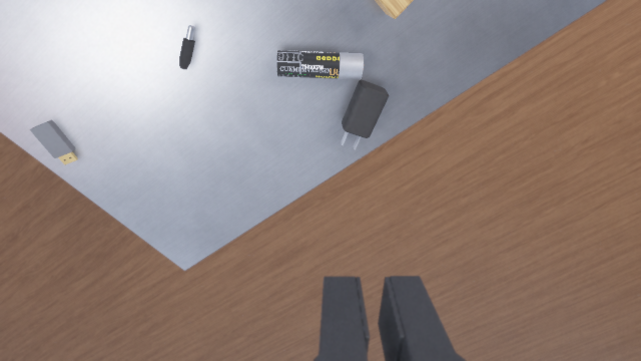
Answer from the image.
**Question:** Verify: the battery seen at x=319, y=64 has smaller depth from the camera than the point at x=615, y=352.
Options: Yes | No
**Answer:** Yes

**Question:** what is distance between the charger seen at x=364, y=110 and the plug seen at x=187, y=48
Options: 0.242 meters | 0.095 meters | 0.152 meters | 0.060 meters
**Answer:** 0.152 meters

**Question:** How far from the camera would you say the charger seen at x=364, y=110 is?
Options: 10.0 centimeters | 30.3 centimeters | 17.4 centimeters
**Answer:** 30.3 centimeters

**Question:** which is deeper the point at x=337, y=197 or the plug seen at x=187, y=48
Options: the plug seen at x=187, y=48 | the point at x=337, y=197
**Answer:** the point at x=337, y=197

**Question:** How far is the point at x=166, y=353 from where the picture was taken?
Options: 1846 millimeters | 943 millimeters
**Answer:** 1846 millimeters

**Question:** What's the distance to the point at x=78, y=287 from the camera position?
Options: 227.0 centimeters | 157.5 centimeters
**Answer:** 157.5 centimeters

